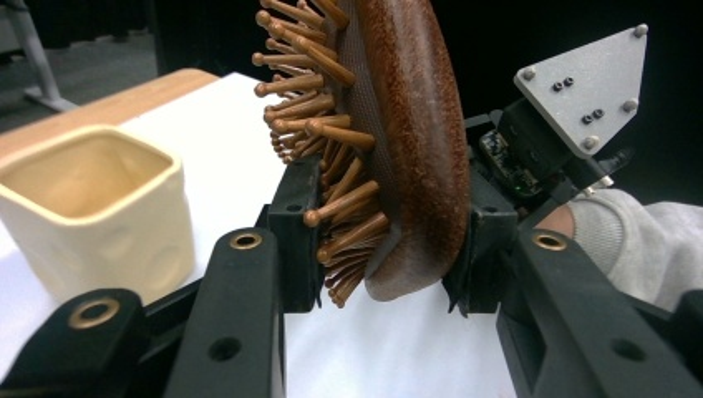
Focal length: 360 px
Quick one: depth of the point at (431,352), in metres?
Roughly 0.284 metres from the viewpoint.

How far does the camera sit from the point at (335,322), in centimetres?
28.9 centimetres from the camera.

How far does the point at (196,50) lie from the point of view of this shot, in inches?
About 53.6 inches from the camera.

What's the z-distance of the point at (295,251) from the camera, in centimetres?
Close to 8.2 centimetres.

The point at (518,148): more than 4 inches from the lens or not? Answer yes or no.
yes

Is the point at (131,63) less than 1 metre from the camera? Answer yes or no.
no

